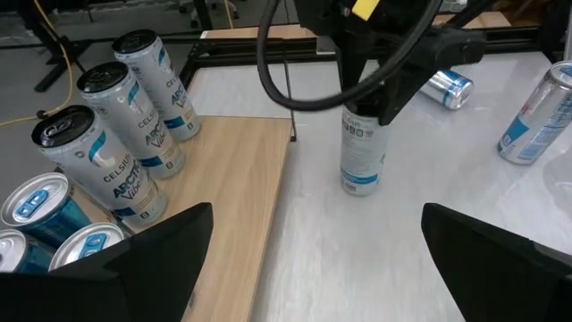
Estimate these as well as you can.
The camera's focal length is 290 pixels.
### For an arm entering from the left edge of the camera's view, which of the blue-tabbed silver beverage can at (x=542, y=119) or the blue can at (x=40, y=210) is first in line? Return JSON.
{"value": "the blue can"}

### Someone behind the camera is looking at the blue-tabbed silver beverage can at (x=542, y=119). Which way should they turn their head to see the blue can at (x=40, y=210), left or right? Return JSON.
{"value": "left"}

### Which statement about distance from the camera is true: the blue-tabbed silver beverage can at (x=542, y=119) is nearer or the blue can at (x=40, y=210) is nearer? Return JSON.
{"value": "the blue can is nearer"}

### If they were matching objects, which would take up more pixels in this wrist-camera shot, the blue-tabbed silver beverage can at (x=542, y=119) or the blue can at (x=40, y=210)? Return JSON.
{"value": "the blue can"}

